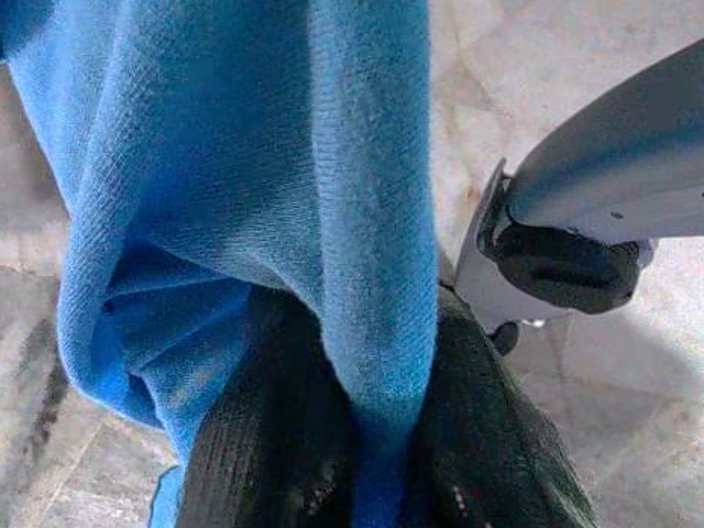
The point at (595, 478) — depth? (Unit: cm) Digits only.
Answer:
72.5
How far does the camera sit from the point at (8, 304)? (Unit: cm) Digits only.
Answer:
62.9
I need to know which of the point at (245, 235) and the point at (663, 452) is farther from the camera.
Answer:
point at (663, 452)
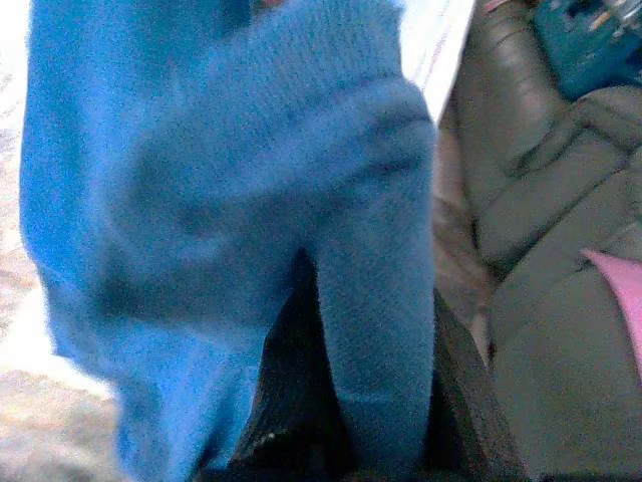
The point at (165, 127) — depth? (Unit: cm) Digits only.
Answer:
6.9
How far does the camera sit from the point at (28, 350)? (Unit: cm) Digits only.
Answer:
70.6
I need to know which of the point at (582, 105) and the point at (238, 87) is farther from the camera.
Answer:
point at (582, 105)
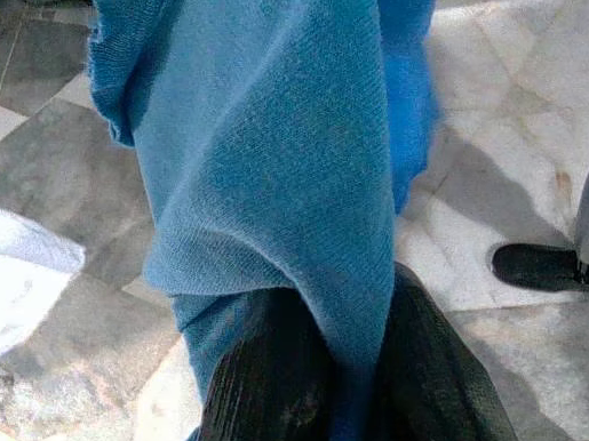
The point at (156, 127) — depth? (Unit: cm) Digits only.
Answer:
14.5
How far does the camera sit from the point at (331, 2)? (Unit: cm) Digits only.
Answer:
6.4
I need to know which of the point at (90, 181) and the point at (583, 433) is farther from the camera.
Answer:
point at (90, 181)
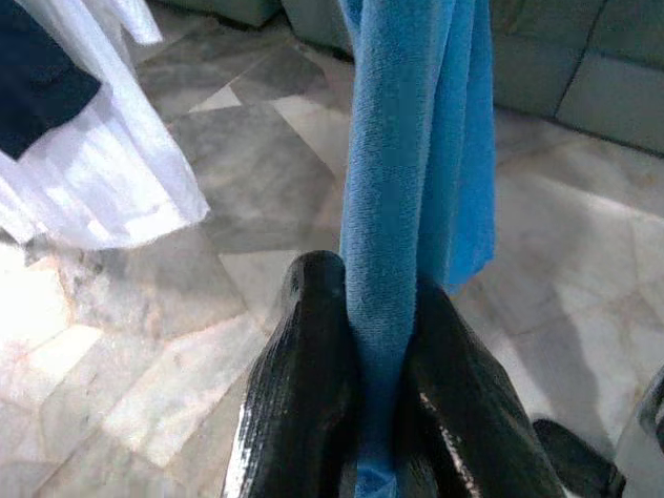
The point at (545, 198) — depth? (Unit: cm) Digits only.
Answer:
85.4
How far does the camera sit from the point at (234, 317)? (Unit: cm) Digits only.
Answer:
78.6
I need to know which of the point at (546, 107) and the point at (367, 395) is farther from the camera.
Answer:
point at (546, 107)
